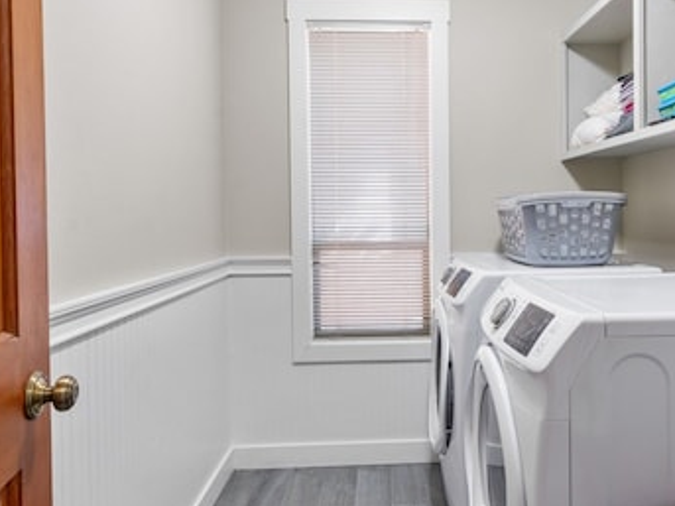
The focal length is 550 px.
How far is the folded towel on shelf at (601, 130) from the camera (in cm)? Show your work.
Edges: (571, 135), (633, 122)
Real size ≈ 24.7 cm
Apparent size = √((633 − 571)² + (135 − 122)²) = 63 px
Depth = focal length × real size ÷ apparent size = 550 × 24.7 ÷ 63 = 215.6 cm
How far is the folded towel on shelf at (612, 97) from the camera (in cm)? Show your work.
Edges: (585, 108), (631, 108)
Real size ≈ 17.6 cm
Apparent size = 631 − 585 = 46 px
Depth = focal length × real size ÷ apparent size = 550 × 17.6 ÷ 46 = 210.4 cm
